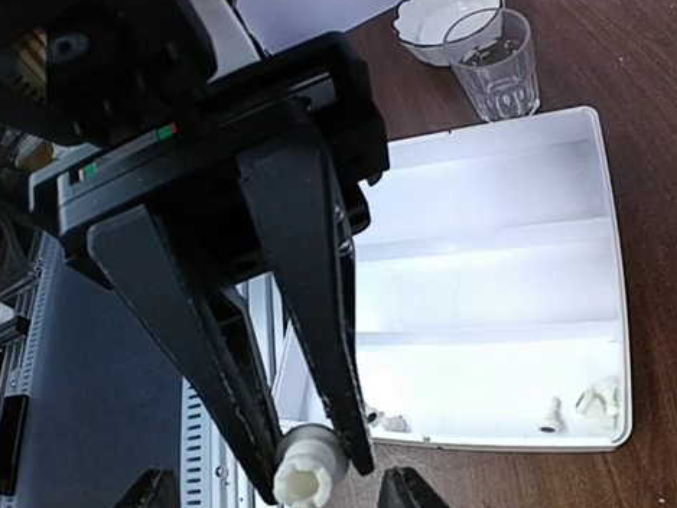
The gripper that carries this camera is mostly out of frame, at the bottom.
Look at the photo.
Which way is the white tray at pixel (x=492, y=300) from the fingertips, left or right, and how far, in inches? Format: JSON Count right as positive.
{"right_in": 6.8}
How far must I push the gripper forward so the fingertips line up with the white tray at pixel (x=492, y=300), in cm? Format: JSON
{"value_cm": 24.4}
